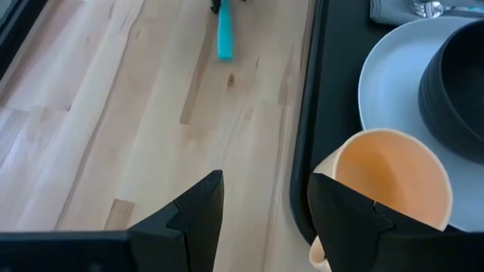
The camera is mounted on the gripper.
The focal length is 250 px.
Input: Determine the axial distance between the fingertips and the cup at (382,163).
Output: approximately 4.3 inches
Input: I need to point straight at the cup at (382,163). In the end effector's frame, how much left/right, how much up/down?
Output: 4.6 inches to the right, then 1.7 inches down
